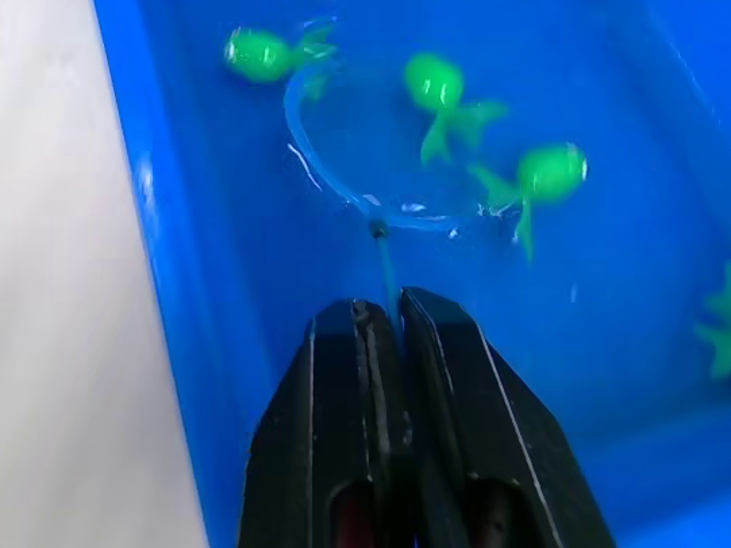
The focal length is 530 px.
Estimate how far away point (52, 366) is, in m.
0.171
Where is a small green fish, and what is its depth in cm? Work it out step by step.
Position in the image: (553, 172)
Endpoints: (507, 207), (582, 151)
Size in the image = sqrt((582 - 507)^2 + (207 - 151)^2) = 94 px
Actual size ≈ 3.0 cm
Distance from the camera = focal length * actual size / size in the image = 530 * 3.0 / 94 = 16.9 cm
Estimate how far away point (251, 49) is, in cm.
15.7
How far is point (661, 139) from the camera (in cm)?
18.5
